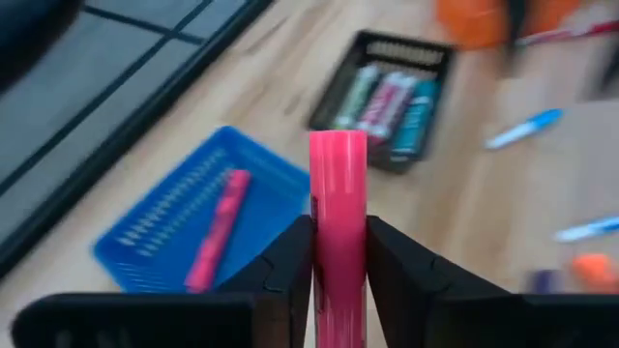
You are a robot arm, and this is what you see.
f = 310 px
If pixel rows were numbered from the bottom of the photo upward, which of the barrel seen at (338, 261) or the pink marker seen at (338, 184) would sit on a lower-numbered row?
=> The barrel.
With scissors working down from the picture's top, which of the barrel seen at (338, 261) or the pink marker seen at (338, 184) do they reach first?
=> The pink marker.
